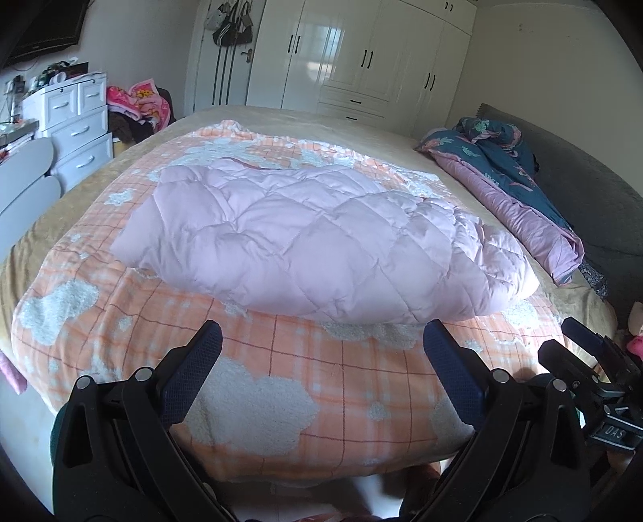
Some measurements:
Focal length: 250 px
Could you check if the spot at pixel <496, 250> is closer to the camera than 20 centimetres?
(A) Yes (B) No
(B) No
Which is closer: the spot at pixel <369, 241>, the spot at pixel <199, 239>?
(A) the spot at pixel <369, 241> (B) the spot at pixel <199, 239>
(B) the spot at pixel <199, 239>
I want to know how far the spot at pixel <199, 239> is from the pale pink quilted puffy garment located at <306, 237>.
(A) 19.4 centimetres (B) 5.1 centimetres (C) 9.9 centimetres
(C) 9.9 centimetres
